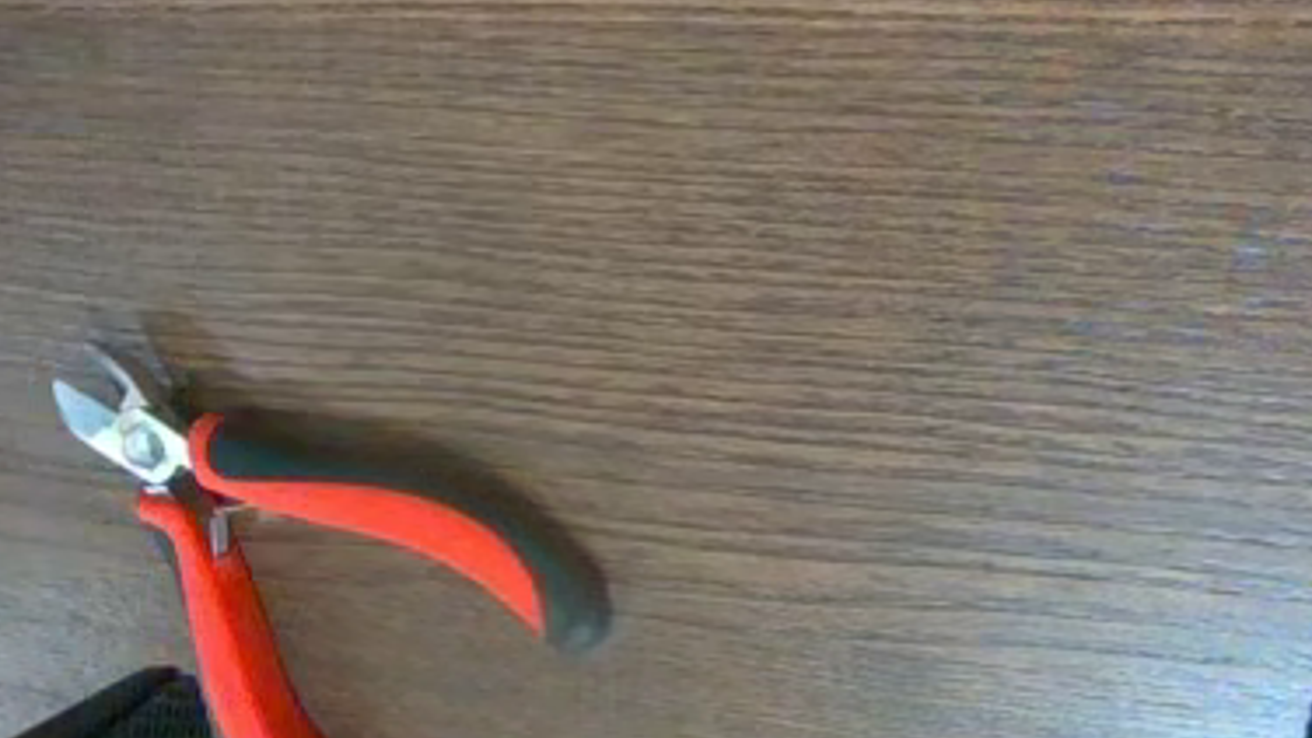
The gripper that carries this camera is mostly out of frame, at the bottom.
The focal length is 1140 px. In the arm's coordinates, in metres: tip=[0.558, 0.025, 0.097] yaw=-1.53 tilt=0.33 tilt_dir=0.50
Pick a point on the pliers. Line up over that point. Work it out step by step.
Pliers: at (208, 466)
Spot straight below the gripper: (838, 434)
Error right in the image ≈ -0.112 m
Error up in the image ≈ -0.008 m
Image right, in the arm's axes = (cos(yaw), sin(yaw)) = (cos(-1.53), sin(-1.53)) = (0.041, -0.999)
Image up, in the arm's axes = (-sin(yaw), cos(yaw)) = (0.999, 0.041)
Move = error right × image right + error up × image up = -0.112 × (0.041, -0.999) + (-0.008) × (0.999, 0.041) = (-0.013, 0.112) m
Goal = tip + move = (0.558, 0.025) + (-0.013, 0.112) = (0.545, 0.137) m
Distance to move = √((-0.013)² + 0.112²) = 0.113 m
Lined up to begin with (within 0.02 m)? 0.113 ≥ 0.02, so no
